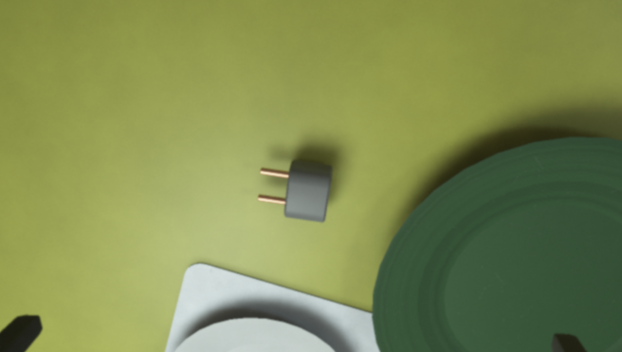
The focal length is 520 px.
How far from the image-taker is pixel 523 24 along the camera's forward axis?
0.30m

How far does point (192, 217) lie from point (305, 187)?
0.09m

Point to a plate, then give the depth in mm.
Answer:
(560, 268), 353 mm

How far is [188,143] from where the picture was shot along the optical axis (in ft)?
1.14

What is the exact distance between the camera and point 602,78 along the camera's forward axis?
0.31 meters

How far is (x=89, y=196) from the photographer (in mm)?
367

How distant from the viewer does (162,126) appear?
1.128 ft

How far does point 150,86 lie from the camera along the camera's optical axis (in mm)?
334

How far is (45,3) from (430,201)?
0.26m

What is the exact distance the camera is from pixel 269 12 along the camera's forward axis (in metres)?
0.31

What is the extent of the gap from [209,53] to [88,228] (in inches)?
6.13

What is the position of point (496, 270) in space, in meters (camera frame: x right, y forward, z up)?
(0.130, 0.357, -0.066)

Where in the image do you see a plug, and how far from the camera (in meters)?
(303, 190), 0.325 meters

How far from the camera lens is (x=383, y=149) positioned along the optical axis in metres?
0.34

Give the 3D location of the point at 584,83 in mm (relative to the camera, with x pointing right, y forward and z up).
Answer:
(167, 310, 57)
